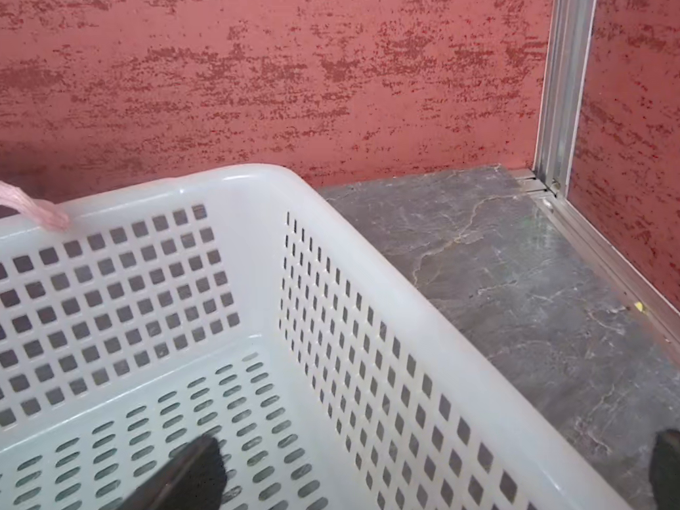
The surface at 149,94 closer than the surface at 327,426? No.
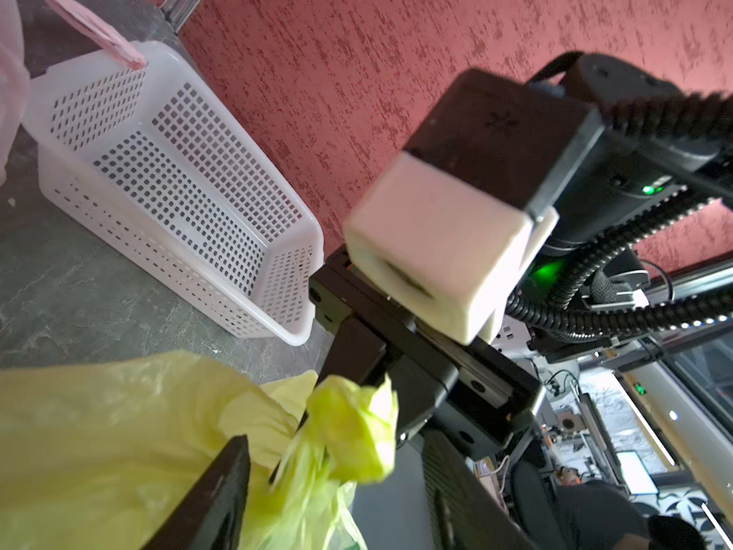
The surface at 259,268 closer than the surface at 369,64? Yes.
